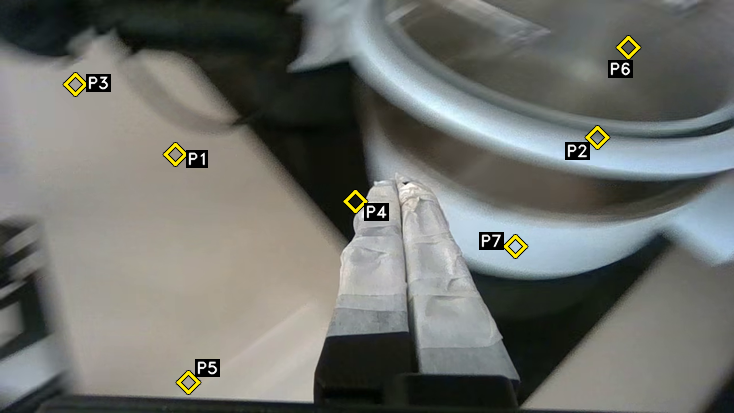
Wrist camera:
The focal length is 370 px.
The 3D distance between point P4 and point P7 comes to one hundred sixty-eight millimetres.
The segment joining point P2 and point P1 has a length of four hundred sixty-three millimetres.
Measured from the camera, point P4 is three hundred ninety-four millimetres away.
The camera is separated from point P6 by three hundred eighty-seven millimetres.
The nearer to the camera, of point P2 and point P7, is point P2.
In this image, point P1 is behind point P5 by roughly one hundred sixty-five millimetres.
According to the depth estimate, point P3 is five hundred ninety-six millimetres from the camera.
